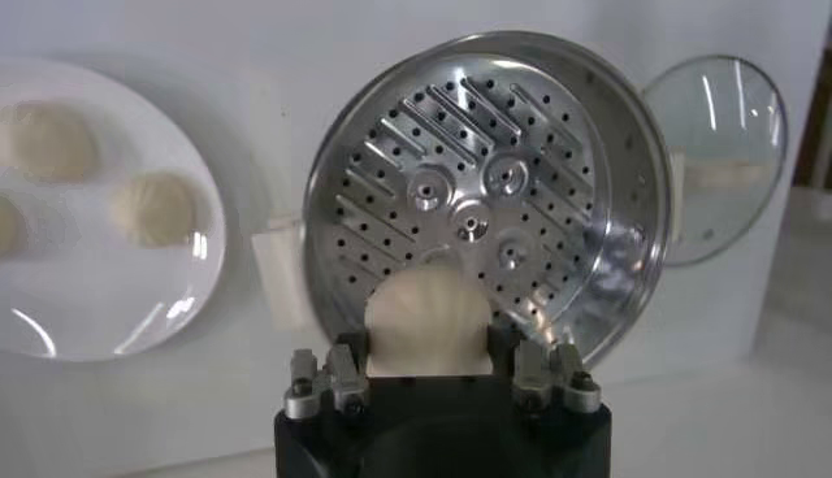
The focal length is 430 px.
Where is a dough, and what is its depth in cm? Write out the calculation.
Location: (47, 147)
Edge pixels: (48, 103), (48, 181)
Size in the image = 181 - 103 = 78 px
Physical size ≈ 7.6 cm
Distance from the camera = focal length × physical size / size in the image = 430 × 7.6 / 78 = 41.9 cm
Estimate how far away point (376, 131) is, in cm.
35.4
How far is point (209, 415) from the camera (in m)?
0.56
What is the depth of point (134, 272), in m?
0.48
